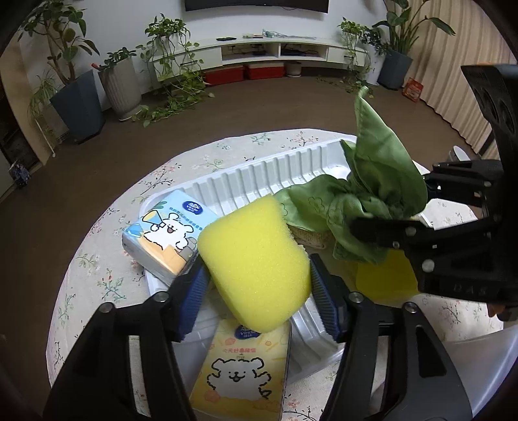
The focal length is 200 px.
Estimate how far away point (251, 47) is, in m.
1.38
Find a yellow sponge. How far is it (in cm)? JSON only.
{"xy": [254, 262], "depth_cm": 9.9}
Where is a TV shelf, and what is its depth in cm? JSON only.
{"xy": [259, 52], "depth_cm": 142.7}
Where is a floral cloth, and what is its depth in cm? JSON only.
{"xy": [97, 269], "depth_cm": 16.0}
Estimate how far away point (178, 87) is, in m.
1.16
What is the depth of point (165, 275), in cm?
12.7
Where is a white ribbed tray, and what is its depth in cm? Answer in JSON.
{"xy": [259, 176], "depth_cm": 21.6}
